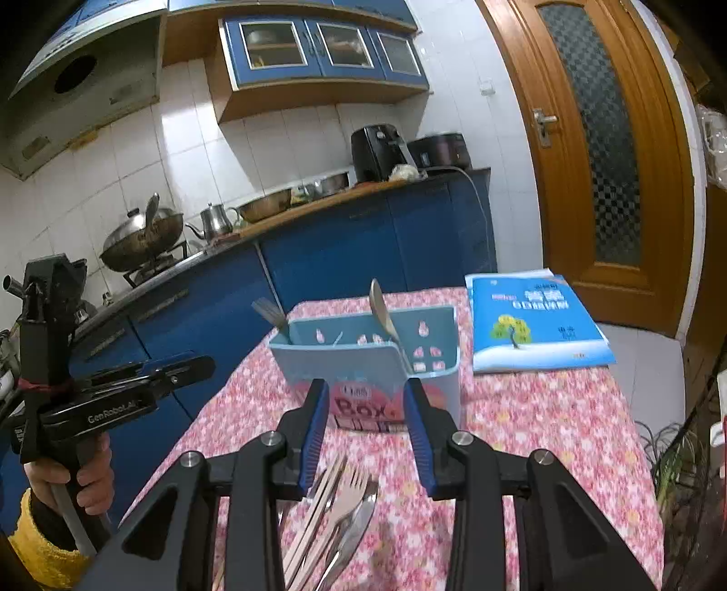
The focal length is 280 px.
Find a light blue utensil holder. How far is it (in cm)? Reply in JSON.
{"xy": [364, 374], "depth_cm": 24.6}
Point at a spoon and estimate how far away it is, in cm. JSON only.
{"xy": [377, 302], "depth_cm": 26.6}
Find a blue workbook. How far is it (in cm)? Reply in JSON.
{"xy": [531, 323], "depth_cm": 35.3}
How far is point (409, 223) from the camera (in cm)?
98.5
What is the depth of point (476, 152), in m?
1.242
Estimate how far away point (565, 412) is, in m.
0.222
